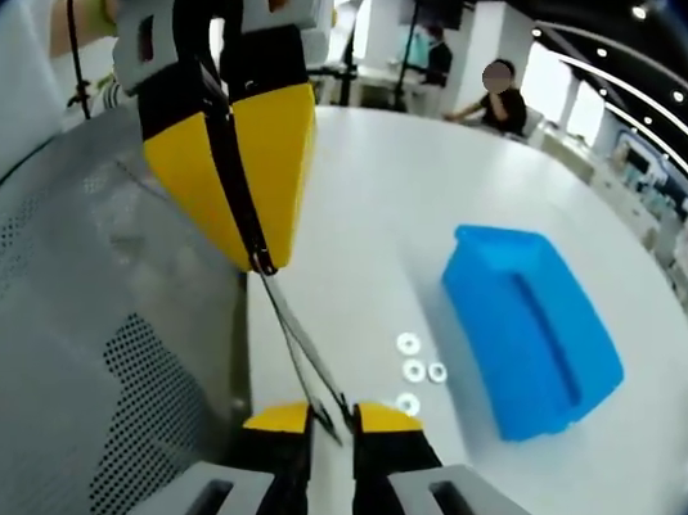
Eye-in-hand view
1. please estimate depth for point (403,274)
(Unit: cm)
Depth: 23.4 centimetres.
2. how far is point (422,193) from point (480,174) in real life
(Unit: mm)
They're about 200 millimetres apart.
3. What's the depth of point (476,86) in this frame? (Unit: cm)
I'd say 285.3 centimetres.
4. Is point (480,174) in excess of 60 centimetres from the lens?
Nope
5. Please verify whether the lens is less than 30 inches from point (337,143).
Yep
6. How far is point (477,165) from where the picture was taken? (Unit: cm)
Approximately 49.5 centimetres.
